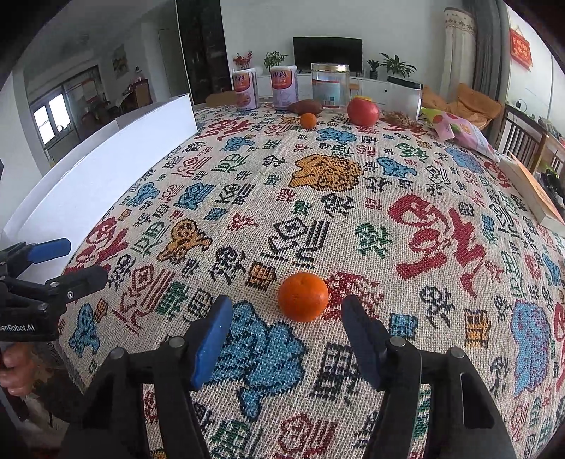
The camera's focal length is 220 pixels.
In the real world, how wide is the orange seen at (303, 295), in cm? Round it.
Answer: Approx. 3cm.
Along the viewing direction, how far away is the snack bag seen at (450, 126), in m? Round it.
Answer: Approx. 0.31m.
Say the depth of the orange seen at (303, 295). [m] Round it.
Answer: Approx. 0.13m.
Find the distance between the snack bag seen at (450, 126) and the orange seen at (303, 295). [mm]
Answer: Approx. 476mm.
